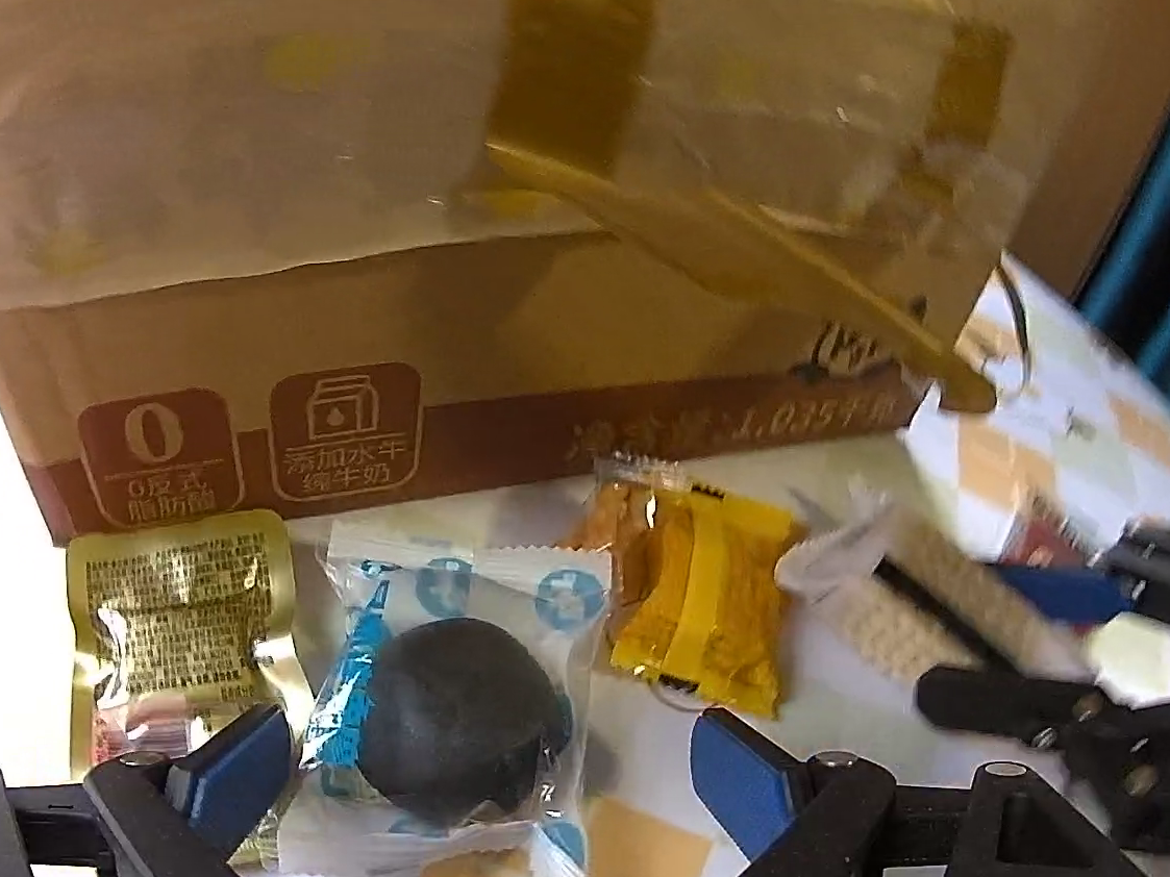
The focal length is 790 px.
A person stands opposite the camera, facing it. Is 'reach left from the yellow packet at x=181, y=618' the right advice for getting the black ball snack?
yes
Which way do you tap the yellow packet at x=181, y=618, left or right in this view, to open the gap between it and the black ball snack?
left
If the image were cropped to keep only x < width / 2, would the part of the taped cardboard box at x=217, y=86 be cut out?
no
